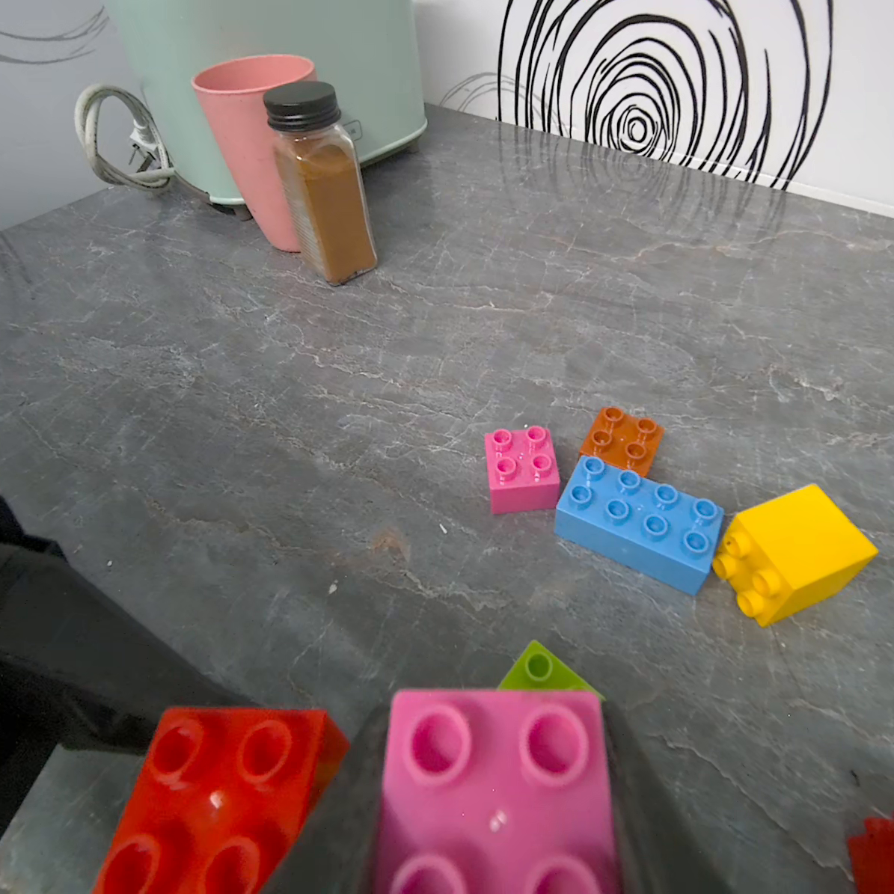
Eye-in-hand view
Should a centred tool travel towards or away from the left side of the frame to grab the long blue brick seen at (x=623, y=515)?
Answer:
Away from
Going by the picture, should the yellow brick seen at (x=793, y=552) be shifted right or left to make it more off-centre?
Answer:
Right
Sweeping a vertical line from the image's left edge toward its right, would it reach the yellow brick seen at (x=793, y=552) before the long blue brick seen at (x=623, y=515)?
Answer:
No
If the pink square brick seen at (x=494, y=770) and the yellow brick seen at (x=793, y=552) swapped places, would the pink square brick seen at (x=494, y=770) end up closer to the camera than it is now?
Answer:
No
